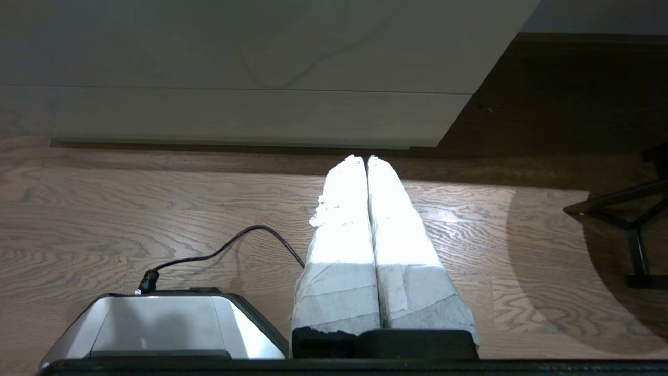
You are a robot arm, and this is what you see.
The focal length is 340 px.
Looking through the camera, point x=162, y=111 is about 690 mm away.
The camera is separated from point x=598, y=68 by 952 mm.
Seen from the camera, point x=195, y=265 lies at a depth of 853 mm.
Depth comparison of point x=240, y=279 and point x=187, y=77: the farther is point x=240, y=279.
The camera is separated from point x=93, y=131 by 814 mm.
The photo places point x=224, y=98 at a depth of 623 mm.
